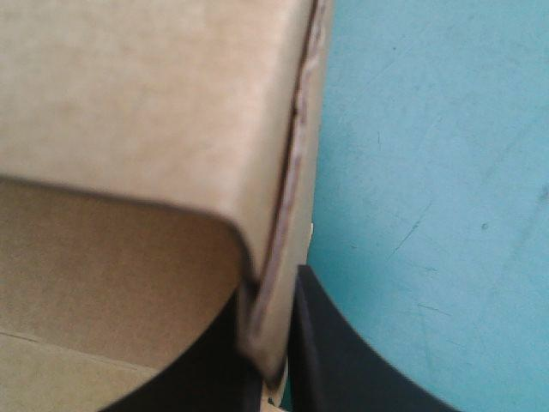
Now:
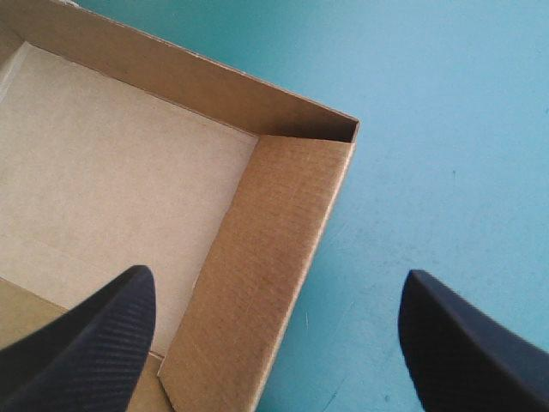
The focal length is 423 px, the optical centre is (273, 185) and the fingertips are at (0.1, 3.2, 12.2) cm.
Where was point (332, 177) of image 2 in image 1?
out of view
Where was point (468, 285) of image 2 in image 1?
out of view
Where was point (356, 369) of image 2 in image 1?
[444, 194]
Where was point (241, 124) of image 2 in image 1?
out of view
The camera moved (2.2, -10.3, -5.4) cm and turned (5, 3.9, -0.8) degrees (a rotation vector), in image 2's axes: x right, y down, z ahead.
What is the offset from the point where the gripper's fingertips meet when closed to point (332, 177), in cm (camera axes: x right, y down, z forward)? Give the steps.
Match in image 1: out of view, so can't triangulate
Estimated depth ≈ 21.0 cm
Right of the camera = (x − centre x) × depth ÷ focal length = (332 − 273) × 21.0 ÷ 423 = 2.9 cm
Down from the camera = (y − centre y) × depth ÷ focal length = (177 − 185) × 21.0 ÷ 423 = -0.4 cm
Offset = (right, down, depth) − fingertips = (2.9, -0.4, 21.0) − (0.1, 3.2, 12.2) = (2.8, -3.6, 8.8) cm
Between the fingers? no
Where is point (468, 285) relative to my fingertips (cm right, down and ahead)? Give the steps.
Match in image 1: out of view, so can't triangulate
Estimated depth ≈ 31.0 cm
Right of the camera ≈ 14.2 cm
Down from the camera ≈ 7.2 cm
Offset = (right, down, depth) − fingertips = (14.2, 7.2, 31.0) − (0.1, 3.2, 12.2) = (14.1, 4.0, 18.8) cm
Between the fingers? no
